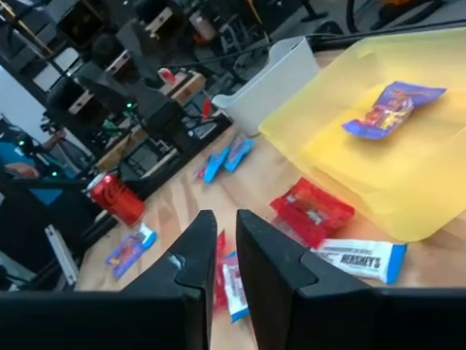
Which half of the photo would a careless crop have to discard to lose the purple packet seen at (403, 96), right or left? right
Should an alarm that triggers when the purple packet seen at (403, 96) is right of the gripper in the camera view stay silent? no
